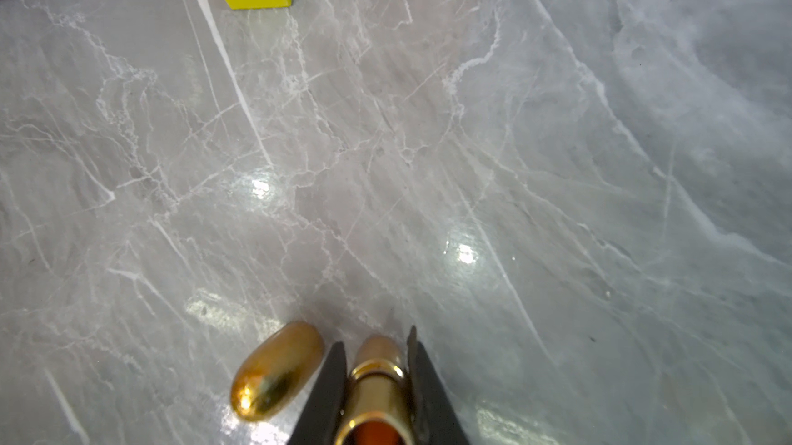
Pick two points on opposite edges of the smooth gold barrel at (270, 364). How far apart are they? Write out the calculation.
Physical size: about 1.8 cm
Opposite edges: (255, 349), (297, 392)
Size in pixels = sqrt((297 - 255)^2 + (392 - 349)^2) = 60 px
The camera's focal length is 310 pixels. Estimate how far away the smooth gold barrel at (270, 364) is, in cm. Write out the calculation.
Depth = focal length * physical size / size in pixels = 310 * 1.8 / 60 = 9.3 cm
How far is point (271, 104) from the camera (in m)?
0.14
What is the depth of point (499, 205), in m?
0.12
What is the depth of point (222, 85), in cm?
14.0
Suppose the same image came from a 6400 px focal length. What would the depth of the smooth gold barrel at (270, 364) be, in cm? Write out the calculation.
Depth = focal length * physical size / size in pixels = 6400 * 1.8 / 60 = 192.0 cm
